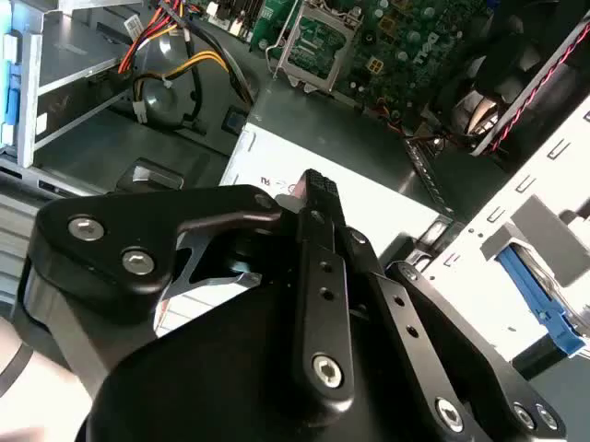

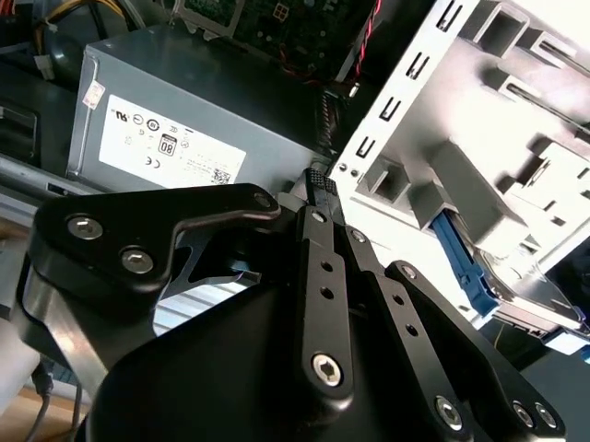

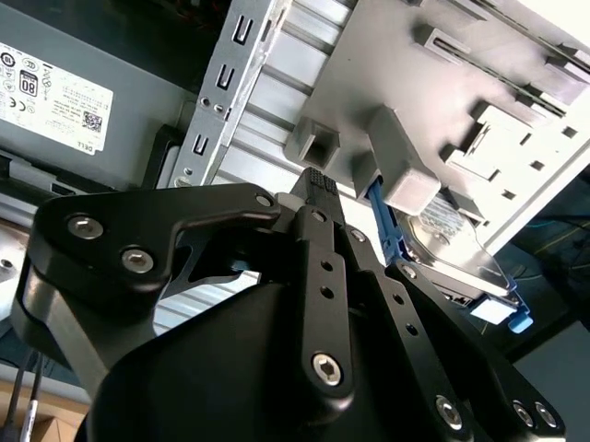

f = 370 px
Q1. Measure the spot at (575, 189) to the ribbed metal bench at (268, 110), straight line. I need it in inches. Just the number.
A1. 53.7

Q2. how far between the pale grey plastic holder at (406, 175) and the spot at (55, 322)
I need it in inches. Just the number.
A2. 7.8

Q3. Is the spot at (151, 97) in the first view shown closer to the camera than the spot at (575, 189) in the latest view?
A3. Yes

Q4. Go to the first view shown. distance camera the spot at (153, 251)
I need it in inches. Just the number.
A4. 3.0

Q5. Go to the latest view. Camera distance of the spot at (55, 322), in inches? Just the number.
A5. 2.8

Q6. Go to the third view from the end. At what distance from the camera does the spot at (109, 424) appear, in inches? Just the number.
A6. 1.9

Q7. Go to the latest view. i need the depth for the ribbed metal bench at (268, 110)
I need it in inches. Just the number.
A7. 13.9

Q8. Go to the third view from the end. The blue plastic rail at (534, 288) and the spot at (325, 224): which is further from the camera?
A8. blue plastic rail at (534, 288)

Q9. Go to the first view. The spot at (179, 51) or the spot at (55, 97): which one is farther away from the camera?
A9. spot at (179, 51)

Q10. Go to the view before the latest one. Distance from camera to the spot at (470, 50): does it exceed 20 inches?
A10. No

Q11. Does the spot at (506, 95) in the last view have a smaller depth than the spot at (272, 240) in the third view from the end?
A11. No

